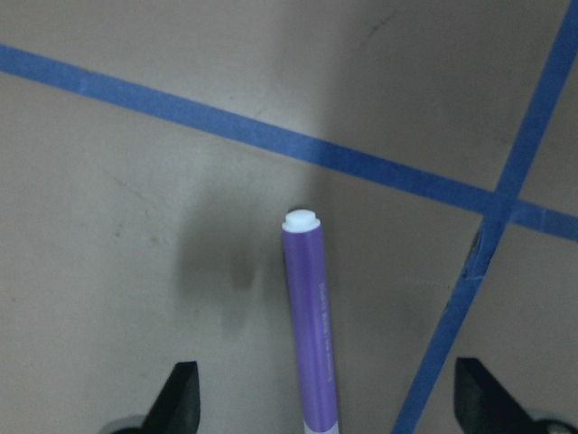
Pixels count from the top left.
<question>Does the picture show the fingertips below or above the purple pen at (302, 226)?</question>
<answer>In the picture, the fingertips are below the purple pen at (302, 226).</answer>
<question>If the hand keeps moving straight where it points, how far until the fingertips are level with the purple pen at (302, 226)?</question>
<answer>1.1 cm from the fingertips.</answer>
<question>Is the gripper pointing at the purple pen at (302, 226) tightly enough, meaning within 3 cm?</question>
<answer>no</answer>
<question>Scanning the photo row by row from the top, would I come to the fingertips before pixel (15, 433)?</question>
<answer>Yes.</answer>
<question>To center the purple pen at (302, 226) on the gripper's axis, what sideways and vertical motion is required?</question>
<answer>The gripper should go 0.8 cm to the left and 5.4 cm up.</answer>
